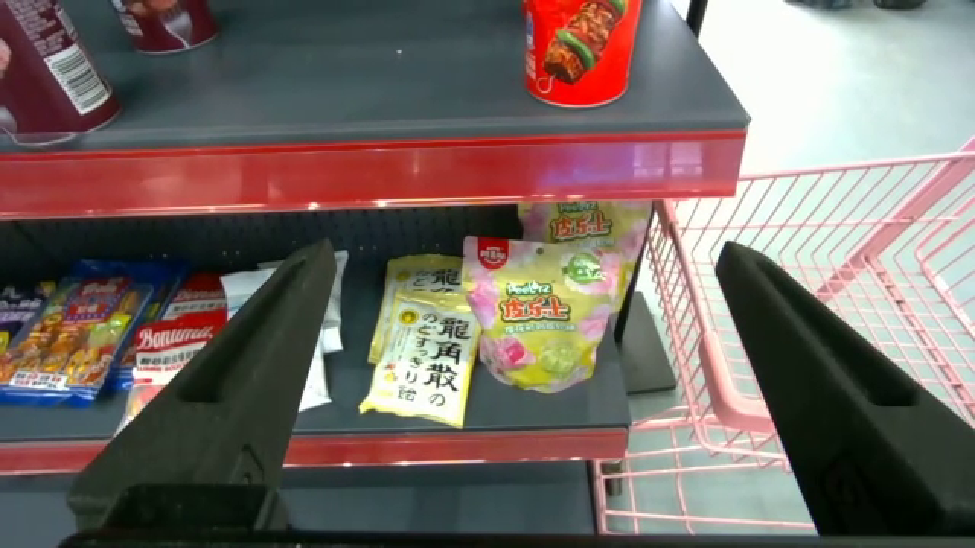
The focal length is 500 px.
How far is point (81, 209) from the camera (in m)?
0.32
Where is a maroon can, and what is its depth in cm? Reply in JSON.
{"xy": [171, 25], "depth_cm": 38.1}
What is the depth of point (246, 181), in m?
0.31
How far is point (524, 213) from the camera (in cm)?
66.4
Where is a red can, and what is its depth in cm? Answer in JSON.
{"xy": [581, 32], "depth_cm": 27.7}
